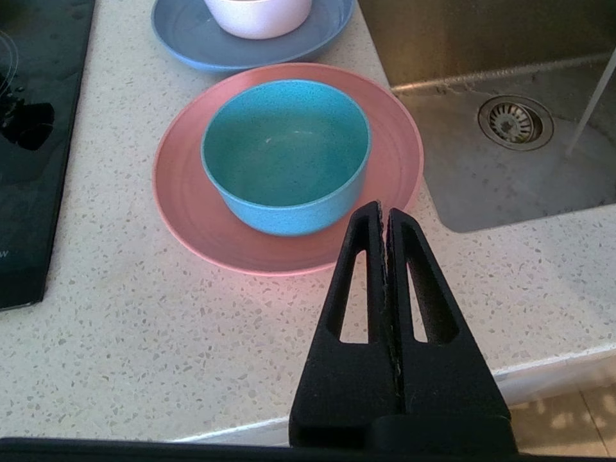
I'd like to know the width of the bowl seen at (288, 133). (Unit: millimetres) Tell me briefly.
Maybe 103 mm.
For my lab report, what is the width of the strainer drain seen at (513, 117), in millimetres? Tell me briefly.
About 113 mm, judging by the image.
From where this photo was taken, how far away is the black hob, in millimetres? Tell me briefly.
Somewhere near 415 mm.
